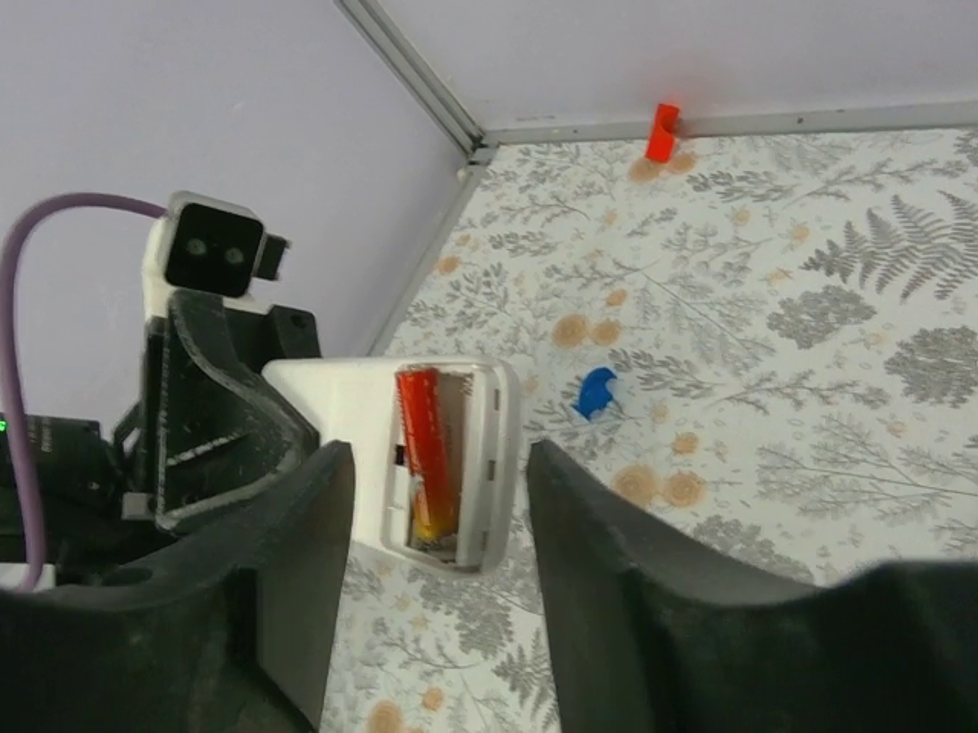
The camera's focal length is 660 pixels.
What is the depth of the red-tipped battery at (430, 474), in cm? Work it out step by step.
Physical size ≈ 4.1 cm
Opposite edges: (419, 368), (437, 538)
Size in the image = √((437 − 419)² + (538 − 368)²) = 171 px
Depth = focal length × physical size ÷ size in the image = 660 × 4.1 ÷ 171 = 15.8 cm
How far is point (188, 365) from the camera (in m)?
0.263
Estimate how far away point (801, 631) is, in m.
0.039
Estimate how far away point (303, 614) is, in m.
0.093
